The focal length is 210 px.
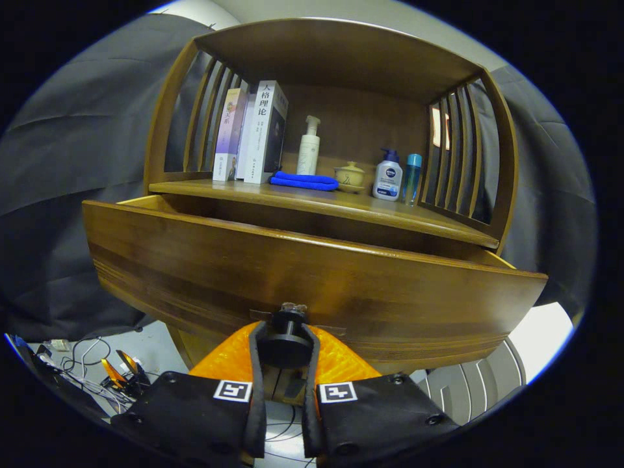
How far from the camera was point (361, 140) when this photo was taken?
51.9 centimetres

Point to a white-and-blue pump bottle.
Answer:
[387,177]

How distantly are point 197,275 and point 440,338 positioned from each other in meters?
0.21

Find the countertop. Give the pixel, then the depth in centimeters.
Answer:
[324, 201], 25.1 centimeters

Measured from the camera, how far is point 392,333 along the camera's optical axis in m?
0.14

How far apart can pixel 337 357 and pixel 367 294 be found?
5.0cm

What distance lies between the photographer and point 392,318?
5.25 inches

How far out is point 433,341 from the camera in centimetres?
13.7

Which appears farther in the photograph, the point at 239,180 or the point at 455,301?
the point at 239,180

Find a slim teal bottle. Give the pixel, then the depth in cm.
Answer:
(413, 174), 44.9 cm

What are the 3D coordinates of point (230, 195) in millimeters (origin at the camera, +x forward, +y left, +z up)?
(240, 97, 54)

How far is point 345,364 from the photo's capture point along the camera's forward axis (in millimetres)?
87

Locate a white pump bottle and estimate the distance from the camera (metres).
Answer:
(309,148), 0.439 metres

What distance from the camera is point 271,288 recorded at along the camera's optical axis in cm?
13.5

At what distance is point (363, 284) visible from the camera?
0.417ft

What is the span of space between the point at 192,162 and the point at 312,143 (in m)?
0.26

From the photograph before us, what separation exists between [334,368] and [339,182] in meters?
0.45

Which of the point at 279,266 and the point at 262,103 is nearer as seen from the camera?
the point at 279,266

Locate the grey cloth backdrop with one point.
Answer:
(64,195)

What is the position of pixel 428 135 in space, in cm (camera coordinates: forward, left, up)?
(47.7, -33.6, 32.0)

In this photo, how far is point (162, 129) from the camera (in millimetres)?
231

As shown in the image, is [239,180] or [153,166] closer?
[153,166]

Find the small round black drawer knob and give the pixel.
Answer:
(285, 348)
